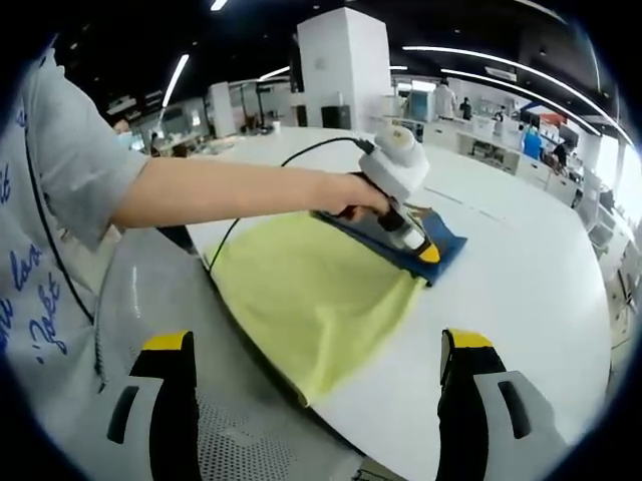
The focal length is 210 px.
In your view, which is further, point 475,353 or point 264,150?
point 264,150

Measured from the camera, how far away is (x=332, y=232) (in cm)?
40.9

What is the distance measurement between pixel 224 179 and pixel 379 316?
238 mm

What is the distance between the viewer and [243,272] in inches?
13.55

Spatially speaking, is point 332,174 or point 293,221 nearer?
point 332,174

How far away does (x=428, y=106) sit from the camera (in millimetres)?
1744

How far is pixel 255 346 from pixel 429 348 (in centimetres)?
22.0

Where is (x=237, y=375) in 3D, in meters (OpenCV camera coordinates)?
(-0.098, 0.162, 0.209)

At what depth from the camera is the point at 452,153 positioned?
0.857m

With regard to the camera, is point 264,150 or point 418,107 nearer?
point 264,150

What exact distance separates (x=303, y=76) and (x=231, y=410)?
3.825 metres

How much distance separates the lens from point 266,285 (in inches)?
12.50

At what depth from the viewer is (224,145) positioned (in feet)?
4.102

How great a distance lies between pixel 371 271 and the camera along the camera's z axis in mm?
322

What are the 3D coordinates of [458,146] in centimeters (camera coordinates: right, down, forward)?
(166.1, -112.3, 190.8)

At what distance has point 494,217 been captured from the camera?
1.345ft

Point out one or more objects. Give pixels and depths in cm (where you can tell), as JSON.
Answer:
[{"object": "white counter", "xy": [522, 301]}, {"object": "yellow-and-blue garment", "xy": [321, 291], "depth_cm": 29.8}]

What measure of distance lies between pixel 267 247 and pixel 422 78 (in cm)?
639.1
